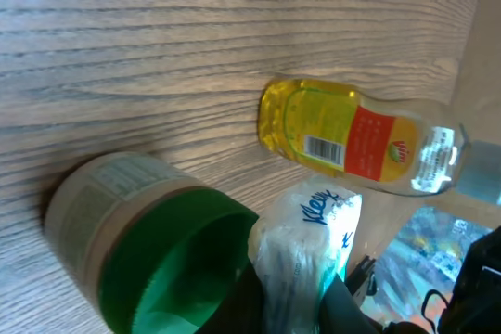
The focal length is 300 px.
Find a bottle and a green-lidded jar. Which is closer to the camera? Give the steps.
Bottle: at (393, 145), depth: about 17.2 cm
Green-lidded jar: at (147, 231), depth: about 10.7 cm
Compare the depths: 10.7 < 17.2
Closer: green-lidded jar
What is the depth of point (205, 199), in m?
0.124
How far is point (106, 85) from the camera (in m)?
0.141
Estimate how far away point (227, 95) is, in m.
0.201
